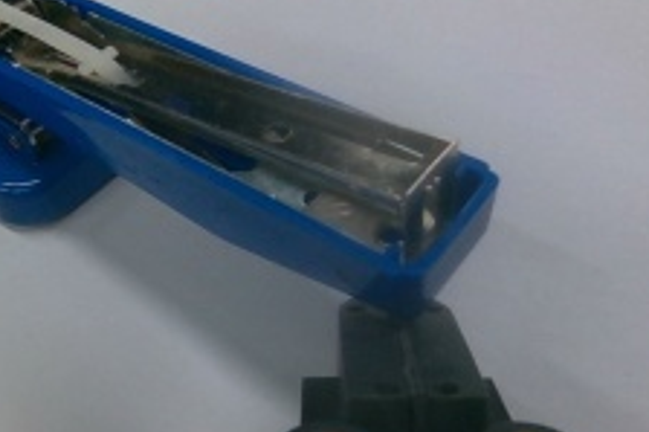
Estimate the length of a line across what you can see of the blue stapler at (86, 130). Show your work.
True size ≈ 4.5 cm
Endpoints: (51, 221), (131, 19)
Size in pixels = √((131 - 51)² + (221 - 19)²) = 217 px
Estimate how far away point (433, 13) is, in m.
0.184
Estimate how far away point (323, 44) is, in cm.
17.4
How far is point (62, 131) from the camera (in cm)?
12.5
